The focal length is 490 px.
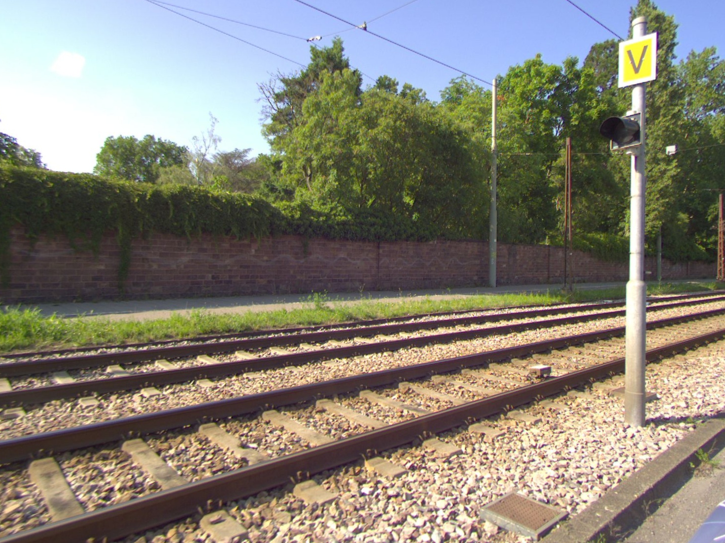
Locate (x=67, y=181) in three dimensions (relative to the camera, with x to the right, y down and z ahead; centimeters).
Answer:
(-760, -222, 1226)

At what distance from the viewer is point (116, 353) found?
7.60 m

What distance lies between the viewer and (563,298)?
18914 mm

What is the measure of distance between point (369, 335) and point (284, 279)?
7829 millimetres

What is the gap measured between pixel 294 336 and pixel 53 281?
25.0 ft

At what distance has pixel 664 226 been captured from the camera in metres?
43.3

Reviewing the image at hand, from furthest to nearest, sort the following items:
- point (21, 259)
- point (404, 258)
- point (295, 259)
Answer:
point (404, 258)
point (295, 259)
point (21, 259)

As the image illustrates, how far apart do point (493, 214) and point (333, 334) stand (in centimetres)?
1783

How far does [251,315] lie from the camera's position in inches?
416

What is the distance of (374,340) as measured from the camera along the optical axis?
960cm

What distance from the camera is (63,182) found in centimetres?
1216

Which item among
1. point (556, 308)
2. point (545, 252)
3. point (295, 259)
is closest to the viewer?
point (556, 308)

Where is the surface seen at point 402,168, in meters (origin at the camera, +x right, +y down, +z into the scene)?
(1.54, -3.83, 18.84)

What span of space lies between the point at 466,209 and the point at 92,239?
1604 cm

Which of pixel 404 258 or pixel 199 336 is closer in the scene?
pixel 199 336

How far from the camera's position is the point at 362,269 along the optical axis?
19.7m

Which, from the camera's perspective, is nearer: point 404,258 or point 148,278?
point 148,278

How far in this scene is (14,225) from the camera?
37.6 ft

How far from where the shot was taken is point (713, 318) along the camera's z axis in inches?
574

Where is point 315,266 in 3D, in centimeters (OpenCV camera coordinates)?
(-175, -18, 1806)

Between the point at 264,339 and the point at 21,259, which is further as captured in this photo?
the point at 21,259

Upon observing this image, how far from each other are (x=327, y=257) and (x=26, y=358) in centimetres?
1212

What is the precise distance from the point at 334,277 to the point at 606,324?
9.54m
